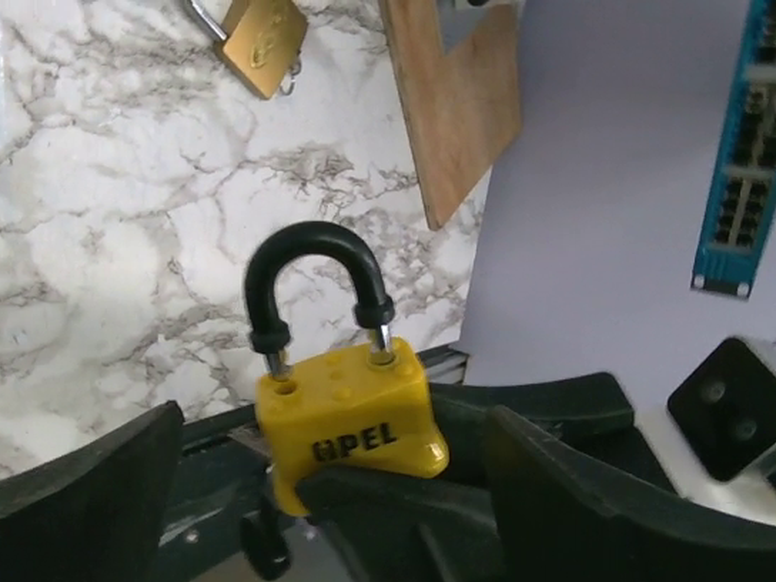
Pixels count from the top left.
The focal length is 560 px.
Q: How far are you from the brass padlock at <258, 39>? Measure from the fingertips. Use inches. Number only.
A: 12.4
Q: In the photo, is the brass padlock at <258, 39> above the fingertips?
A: yes
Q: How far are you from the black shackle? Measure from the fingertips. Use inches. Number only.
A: 2.0
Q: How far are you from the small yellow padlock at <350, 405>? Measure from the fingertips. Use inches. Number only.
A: 0.5
